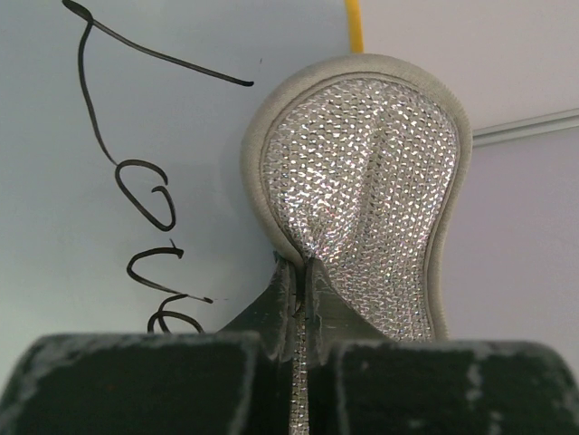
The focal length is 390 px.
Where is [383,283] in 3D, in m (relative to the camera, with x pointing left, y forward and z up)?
(-0.037, 0.153, -0.026)

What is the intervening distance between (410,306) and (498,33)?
0.391 meters

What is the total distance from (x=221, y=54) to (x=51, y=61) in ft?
0.210

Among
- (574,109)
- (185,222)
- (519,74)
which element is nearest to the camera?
(185,222)

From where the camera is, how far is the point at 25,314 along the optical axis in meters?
0.143

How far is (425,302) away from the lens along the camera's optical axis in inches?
6.25

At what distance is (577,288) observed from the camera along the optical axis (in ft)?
2.174

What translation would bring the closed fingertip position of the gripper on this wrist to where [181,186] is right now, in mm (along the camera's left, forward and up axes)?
(48, 9, 31)

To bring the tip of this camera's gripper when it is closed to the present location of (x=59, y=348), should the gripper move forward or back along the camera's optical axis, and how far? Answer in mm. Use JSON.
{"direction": "back", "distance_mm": 115}

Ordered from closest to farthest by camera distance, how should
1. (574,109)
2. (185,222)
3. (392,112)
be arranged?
(392,112)
(185,222)
(574,109)

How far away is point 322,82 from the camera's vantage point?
0.130 metres

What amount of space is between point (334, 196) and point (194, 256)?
0.202ft

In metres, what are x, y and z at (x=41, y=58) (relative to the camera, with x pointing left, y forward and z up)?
(0.093, 0.149, 0.060)

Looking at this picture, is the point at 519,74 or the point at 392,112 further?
the point at 519,74

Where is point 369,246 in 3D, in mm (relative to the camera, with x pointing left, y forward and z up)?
(-31, 149, -11)

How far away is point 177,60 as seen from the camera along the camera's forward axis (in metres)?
0.161

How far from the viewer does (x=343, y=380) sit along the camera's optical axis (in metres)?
0.032

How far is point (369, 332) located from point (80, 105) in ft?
0.449

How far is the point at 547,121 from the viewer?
2.247ft

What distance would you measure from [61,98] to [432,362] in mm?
164

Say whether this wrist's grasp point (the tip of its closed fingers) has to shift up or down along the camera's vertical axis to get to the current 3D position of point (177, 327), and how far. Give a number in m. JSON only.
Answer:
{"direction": "down", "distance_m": 0.025}

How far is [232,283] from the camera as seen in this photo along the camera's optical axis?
16.0 cm

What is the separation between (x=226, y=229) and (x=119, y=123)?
0.192 feet

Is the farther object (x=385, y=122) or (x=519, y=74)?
(x=519, y=74)

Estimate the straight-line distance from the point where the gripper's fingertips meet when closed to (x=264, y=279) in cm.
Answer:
2.2

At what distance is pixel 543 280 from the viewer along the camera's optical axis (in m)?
0.692

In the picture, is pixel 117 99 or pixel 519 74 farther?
pixel 519 74
